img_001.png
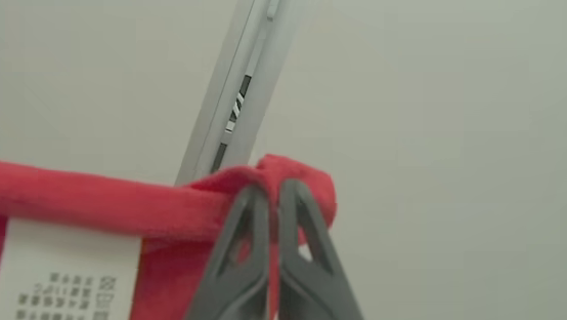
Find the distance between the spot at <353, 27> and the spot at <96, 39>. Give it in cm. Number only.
32
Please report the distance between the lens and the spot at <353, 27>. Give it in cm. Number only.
58
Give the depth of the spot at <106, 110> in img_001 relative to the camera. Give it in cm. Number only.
62
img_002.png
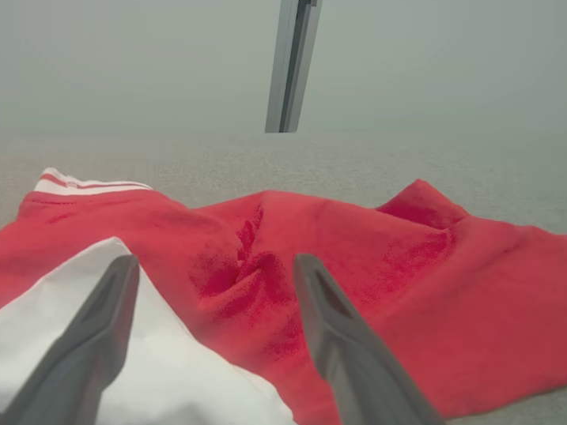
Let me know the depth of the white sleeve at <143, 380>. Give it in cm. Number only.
13
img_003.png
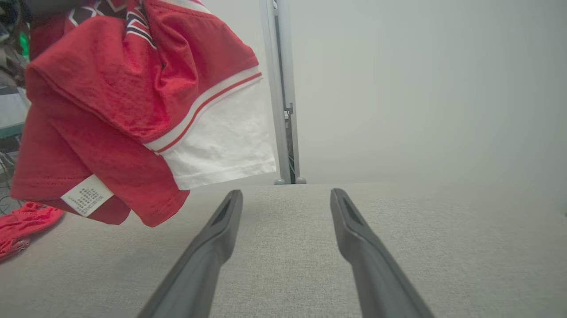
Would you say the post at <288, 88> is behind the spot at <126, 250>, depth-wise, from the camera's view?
yes
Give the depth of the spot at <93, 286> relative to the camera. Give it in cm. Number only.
25
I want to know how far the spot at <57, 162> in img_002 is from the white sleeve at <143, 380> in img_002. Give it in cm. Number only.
27
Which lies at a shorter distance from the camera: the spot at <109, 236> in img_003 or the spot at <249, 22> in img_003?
spot at <109, 236> in img_003
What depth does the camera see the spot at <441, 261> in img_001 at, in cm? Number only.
56
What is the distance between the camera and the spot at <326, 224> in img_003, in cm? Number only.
32
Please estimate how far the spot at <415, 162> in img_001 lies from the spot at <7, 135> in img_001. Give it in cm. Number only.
51
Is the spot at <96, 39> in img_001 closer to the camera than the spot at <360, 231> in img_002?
no
